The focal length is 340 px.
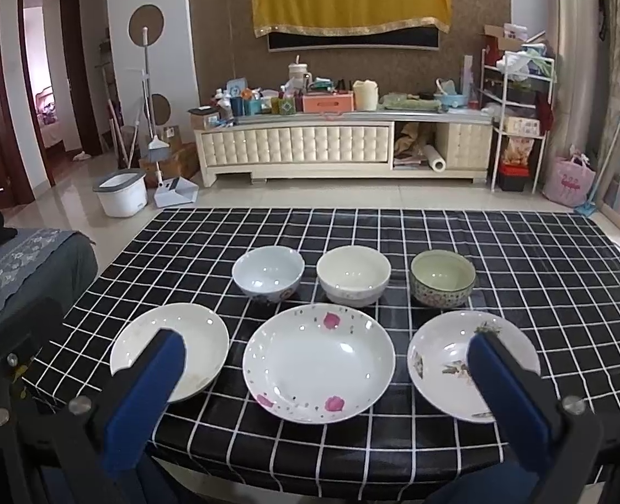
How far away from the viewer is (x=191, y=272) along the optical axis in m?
0.62

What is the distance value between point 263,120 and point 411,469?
5.834ft

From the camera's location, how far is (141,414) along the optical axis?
8.1 cm

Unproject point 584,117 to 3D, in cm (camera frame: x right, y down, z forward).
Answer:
(162.1, -77.8, 138.3)

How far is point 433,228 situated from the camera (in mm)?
683

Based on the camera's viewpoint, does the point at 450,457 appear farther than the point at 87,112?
No

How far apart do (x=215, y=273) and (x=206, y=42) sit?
1.95 meters

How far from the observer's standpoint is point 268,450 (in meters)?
0.33

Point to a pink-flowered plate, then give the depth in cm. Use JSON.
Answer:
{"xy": [319, 362], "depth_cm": 42.9}

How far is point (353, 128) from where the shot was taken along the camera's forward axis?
1739 millimetres

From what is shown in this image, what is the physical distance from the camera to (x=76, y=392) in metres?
0.38

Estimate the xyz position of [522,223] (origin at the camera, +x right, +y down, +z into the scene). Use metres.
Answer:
(0.490, -0.060, 0.669)

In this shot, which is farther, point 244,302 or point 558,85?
point 558,85

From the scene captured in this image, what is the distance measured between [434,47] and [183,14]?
1629mm

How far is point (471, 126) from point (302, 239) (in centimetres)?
149.7

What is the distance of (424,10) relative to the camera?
4.953 feet

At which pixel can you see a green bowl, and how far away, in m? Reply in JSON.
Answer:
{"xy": [443, 278], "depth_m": 0.518}

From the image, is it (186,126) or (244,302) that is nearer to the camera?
(244,302)

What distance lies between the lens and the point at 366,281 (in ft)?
1.76

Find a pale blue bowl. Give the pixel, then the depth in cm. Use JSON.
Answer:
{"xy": [268, 272], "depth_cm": 55.7}

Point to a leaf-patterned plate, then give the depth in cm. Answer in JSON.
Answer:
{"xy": [451, 367], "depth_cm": 39.3}

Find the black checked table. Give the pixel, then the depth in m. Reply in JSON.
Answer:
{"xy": [518, 240], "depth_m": 0.619}

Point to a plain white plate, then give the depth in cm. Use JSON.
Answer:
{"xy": [204, 348], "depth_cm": 44.9}
